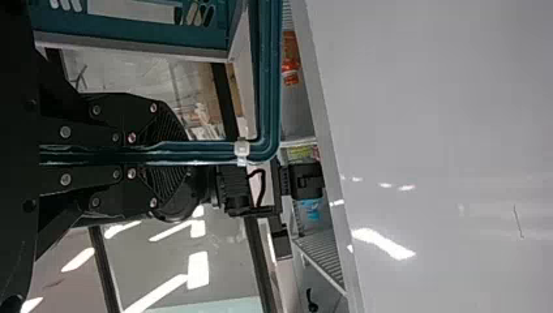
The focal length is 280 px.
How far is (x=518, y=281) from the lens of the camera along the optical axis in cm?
37.3

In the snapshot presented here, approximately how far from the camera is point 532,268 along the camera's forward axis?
0.376m

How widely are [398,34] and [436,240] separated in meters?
0.257

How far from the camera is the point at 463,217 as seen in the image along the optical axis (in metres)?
0.356

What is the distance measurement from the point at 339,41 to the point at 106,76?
0.774 metres

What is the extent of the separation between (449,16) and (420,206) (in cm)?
23.9

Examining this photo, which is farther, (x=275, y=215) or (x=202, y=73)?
(x=202, y=73)

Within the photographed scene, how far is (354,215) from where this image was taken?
0.330 metres

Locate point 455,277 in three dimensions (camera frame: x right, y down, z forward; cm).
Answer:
(22.8, 15.6, 35.7)

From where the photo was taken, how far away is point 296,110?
0.770 m

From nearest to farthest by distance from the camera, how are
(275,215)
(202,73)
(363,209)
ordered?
(363,209) → (275,215) → (202,73)

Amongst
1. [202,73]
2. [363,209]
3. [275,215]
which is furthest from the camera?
[202,73]

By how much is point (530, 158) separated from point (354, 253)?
272 millimetres

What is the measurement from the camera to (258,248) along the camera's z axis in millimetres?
807

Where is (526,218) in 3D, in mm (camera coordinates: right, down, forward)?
(332, 84, 372)

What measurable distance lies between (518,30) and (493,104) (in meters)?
0.105

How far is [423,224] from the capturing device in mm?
347

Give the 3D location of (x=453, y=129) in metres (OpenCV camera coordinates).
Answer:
(0.221, -0.032, 0.351)

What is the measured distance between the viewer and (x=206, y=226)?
85.3 centimetres

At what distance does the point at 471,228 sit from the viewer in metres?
0.359

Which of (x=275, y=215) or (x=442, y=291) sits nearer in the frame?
(x=442, y=291)

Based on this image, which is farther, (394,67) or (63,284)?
(63,284)

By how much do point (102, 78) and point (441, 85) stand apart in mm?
878
